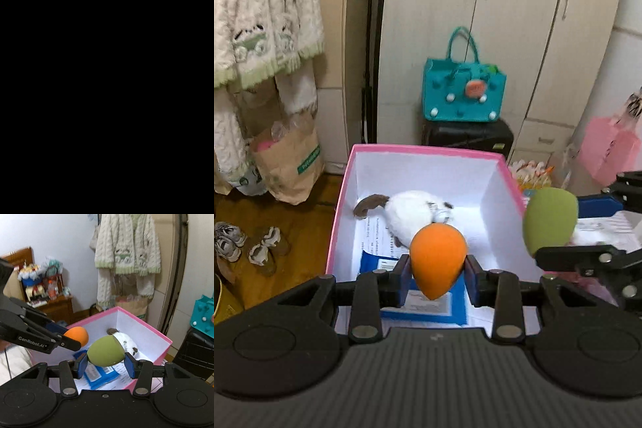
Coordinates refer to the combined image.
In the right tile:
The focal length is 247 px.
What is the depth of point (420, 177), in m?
0.348
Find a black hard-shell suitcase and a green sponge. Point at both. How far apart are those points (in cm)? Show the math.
Black hard-shell suitcase: at (468, 135), depth ≈ 89.2 cm
Green sponge: at (550, 219), depth ≈ 15.1 cm
Gap across the image ≈ 26.7 cm
Depth gap = 89.2 - 15.1 = 74.1 cm
Distance = √(gap across the image² + depth gap²) = √(26.7² + 74.1²) = 78.8 cm
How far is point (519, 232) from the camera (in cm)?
27.9
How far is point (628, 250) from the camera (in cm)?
39.5
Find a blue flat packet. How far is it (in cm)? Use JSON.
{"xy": [458, 306], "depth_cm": 27.0}
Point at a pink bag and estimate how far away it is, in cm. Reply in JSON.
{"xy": [610, 151], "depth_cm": 84.3}
